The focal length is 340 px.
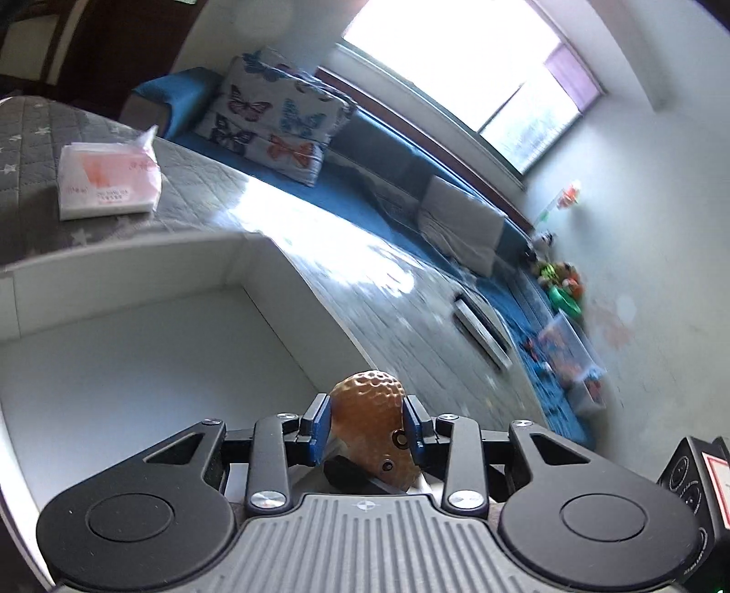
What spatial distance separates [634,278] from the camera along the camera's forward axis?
5.447 ft

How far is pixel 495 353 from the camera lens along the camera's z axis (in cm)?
59.9

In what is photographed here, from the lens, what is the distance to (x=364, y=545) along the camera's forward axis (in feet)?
0.151

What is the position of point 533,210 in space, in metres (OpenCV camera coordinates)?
(1.443, -0.766, 2.613)

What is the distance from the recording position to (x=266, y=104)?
1.316 m

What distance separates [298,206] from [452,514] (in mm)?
557

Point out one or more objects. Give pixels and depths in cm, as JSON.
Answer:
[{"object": "tissue pack", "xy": [107, 180], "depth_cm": 25.7}, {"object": "white container", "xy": [137, 328], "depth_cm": 23.6}, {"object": "dimpled tan peanut toy", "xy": [372, 420], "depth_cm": 13.9}]

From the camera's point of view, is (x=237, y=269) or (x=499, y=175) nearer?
(x=237, y=269)

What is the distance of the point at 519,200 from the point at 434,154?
1.111 metres

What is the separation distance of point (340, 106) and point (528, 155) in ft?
6.985

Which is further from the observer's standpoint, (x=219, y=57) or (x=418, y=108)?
(x=418, y=108)

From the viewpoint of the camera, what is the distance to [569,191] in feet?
7.170

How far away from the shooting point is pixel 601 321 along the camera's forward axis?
5.889 feet

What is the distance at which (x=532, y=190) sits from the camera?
268.3 centimetres

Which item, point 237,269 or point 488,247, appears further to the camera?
point 488,247

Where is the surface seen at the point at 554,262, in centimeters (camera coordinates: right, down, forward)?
(141.5, -27.4, 225.3)

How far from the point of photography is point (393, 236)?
1628 mm

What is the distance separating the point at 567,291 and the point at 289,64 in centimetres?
218.3
